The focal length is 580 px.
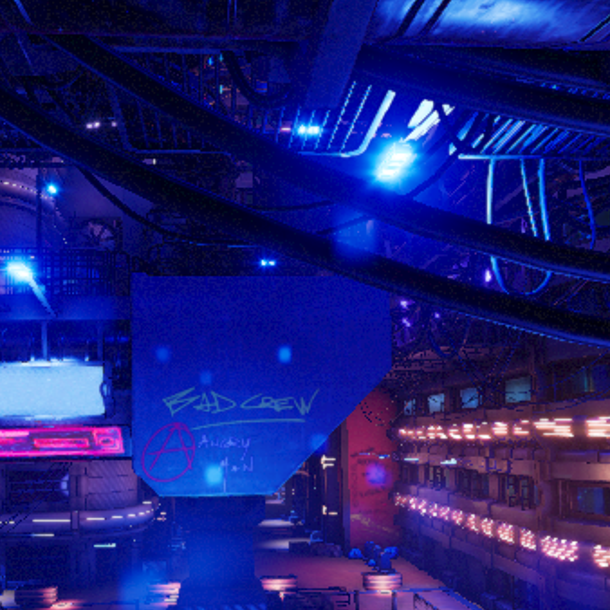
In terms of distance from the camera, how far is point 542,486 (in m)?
23.7

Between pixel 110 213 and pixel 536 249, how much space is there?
163 ft

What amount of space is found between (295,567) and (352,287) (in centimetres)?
2732

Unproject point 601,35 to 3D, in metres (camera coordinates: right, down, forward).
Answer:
(1.09, -0.97, 2.49)

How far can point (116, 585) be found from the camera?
32.3 metres

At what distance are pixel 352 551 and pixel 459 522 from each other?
492 inches

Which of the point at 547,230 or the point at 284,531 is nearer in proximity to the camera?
the point at 547,230

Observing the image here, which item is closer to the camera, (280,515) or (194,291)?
(194,291)

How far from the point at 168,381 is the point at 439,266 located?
9.23 metres

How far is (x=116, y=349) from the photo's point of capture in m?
15.9

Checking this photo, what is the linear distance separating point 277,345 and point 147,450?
183 inches

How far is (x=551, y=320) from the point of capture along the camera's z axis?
9.31 ft

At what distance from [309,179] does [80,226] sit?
48.7 m

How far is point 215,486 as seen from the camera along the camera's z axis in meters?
15.1

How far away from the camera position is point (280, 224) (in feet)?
8.98

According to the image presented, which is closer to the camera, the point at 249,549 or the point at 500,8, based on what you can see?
the point at 500,8

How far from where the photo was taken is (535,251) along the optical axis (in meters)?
3.09

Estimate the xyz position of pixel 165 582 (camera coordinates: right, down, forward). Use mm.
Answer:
(-7978, 15815, 30078)

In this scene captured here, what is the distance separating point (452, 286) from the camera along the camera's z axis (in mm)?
2797

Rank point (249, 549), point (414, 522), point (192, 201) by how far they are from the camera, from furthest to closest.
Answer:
point (414, 522) > point (249, 549) > point (192, 201)

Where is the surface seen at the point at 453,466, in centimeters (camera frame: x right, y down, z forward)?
(837, 940, 3257)

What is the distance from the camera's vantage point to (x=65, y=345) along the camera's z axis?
1576 cm

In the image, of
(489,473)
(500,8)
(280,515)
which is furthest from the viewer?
(280,515)
